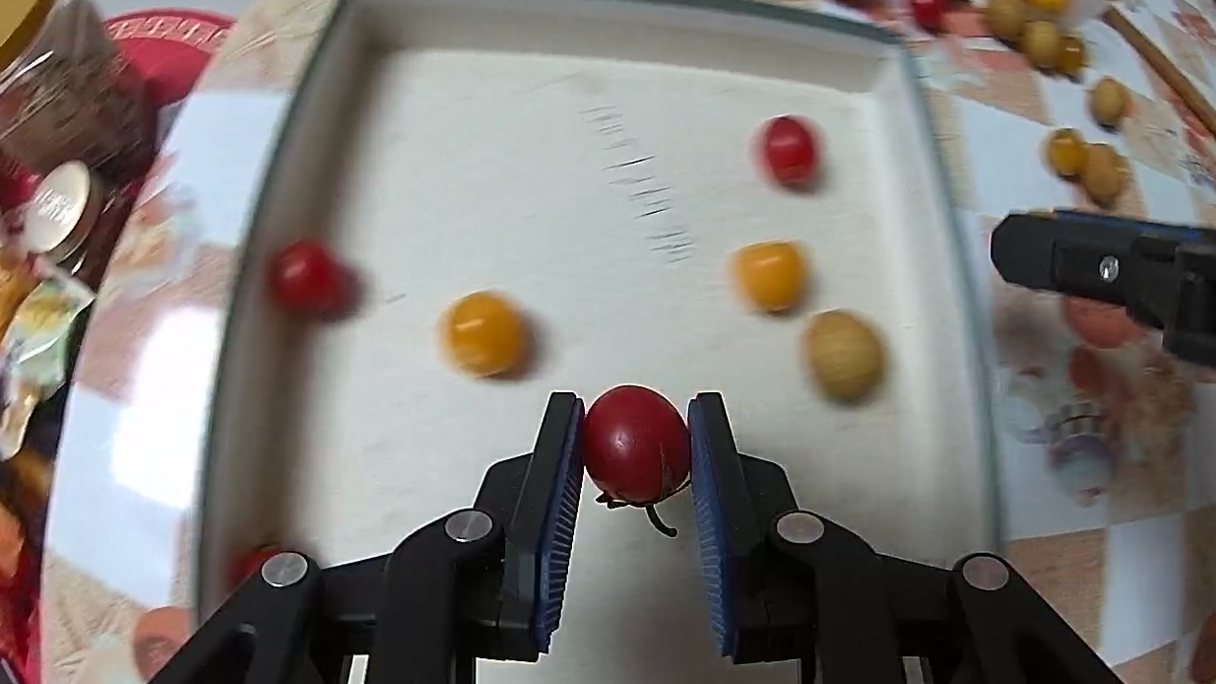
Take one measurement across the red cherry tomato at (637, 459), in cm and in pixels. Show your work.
Actual size ≈ 2.3 cm
Edge pixels: (637, 385), (637, 507)
Size in pixels = 507 − 385 = 122 px
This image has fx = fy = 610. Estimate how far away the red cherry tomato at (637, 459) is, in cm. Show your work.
Depth = focal length × actual size ÷ size in pixels = 610 × 2.3 ÷ 122 = 11.5 cm
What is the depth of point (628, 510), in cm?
15.6
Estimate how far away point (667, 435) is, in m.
0.108
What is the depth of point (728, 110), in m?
0.219
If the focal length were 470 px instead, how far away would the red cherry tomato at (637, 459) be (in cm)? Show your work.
Depth = focal length × actual size ÷ size in pixels = 470 × 2.3 ÷ 122 = 8.9 cm
